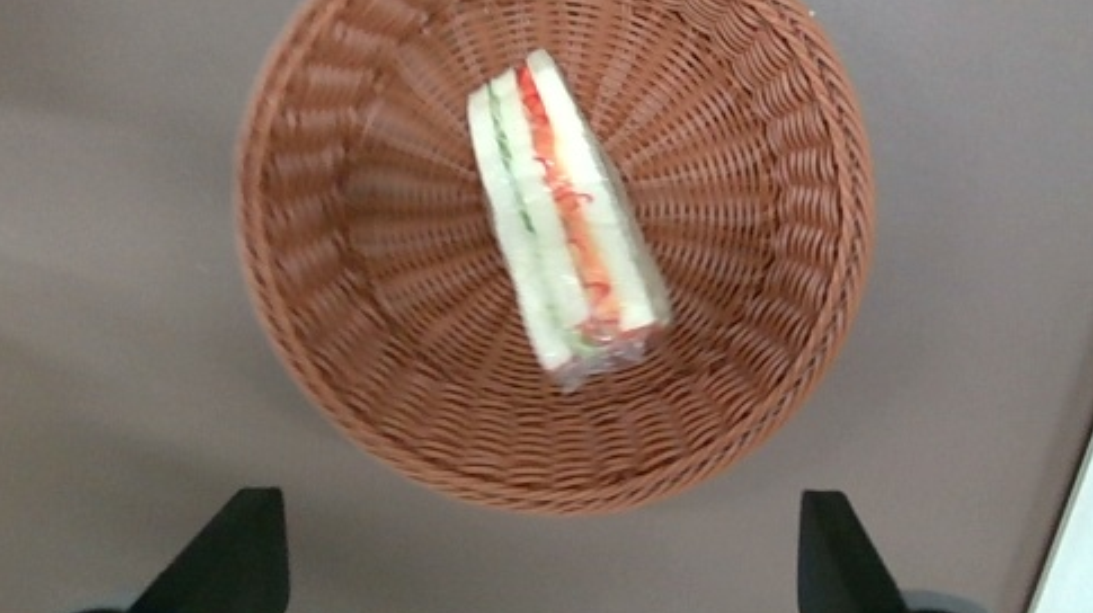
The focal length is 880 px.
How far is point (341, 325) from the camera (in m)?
0.437
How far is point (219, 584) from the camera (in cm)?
12.3
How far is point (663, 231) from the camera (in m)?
0.438
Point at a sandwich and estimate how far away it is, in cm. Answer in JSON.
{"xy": [564, 224], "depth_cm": 35.6}
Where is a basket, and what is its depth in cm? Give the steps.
Position in the image: (756, 89)
Edges: (241, 189), (871, 213)
Size in pixels = √((871 − 241)² + (213 − 189)²) = 630 px
Actual size ≈ 28.7 cm
Depth = focal length × actual size / size in pixels = 880 × 28.7 / 630 = 40.1 cm
